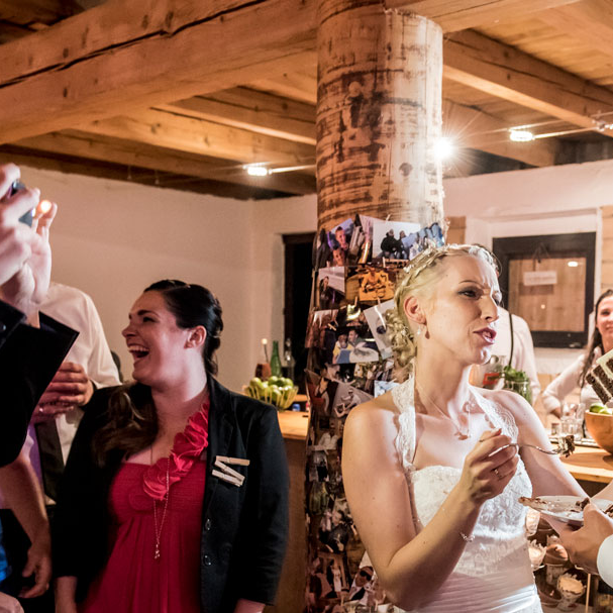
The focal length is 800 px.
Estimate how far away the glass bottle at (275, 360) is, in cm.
561.9
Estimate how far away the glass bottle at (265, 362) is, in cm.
514.5
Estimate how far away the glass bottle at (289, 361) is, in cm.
675.4
